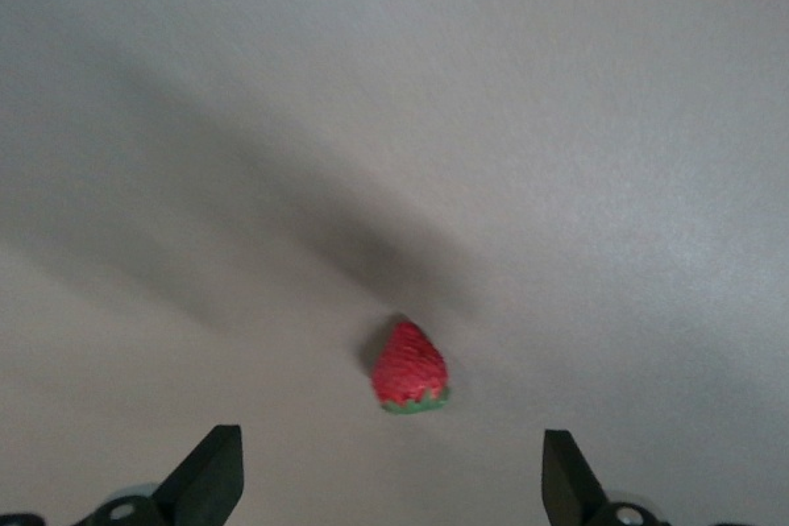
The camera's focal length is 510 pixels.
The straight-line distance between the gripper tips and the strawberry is four centimetres.
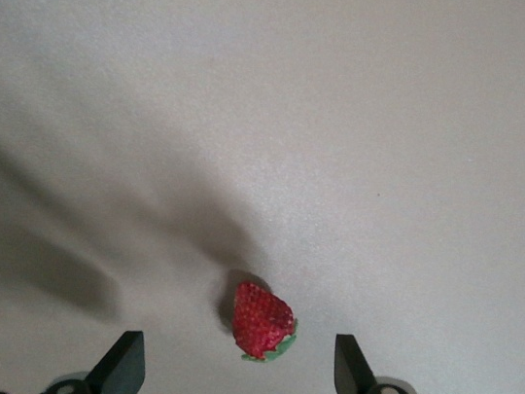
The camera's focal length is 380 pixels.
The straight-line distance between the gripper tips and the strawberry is two centimetres.
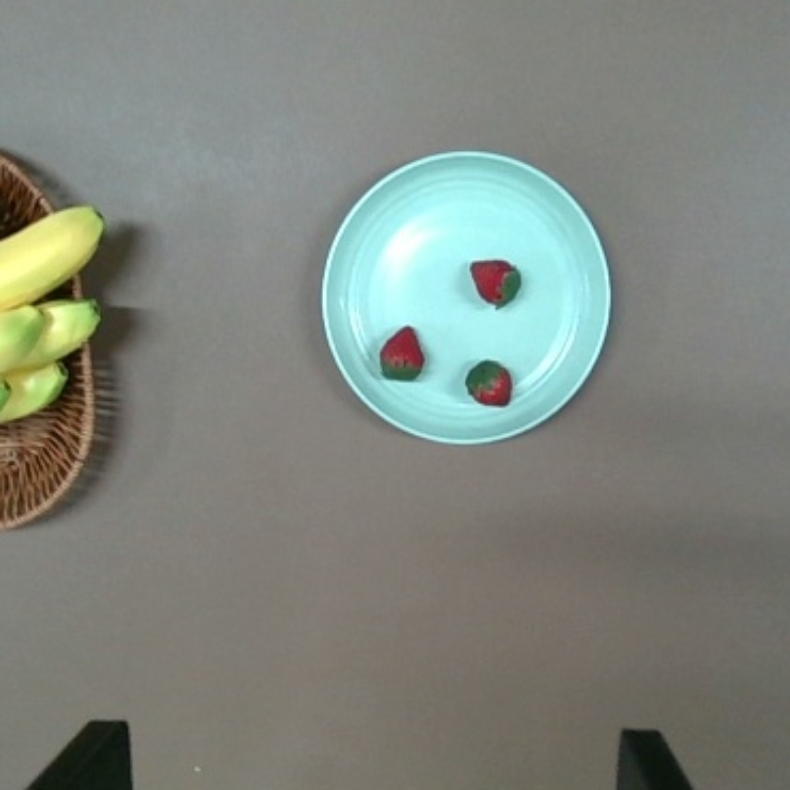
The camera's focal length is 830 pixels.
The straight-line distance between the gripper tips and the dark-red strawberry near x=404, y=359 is forty-three centimetres.
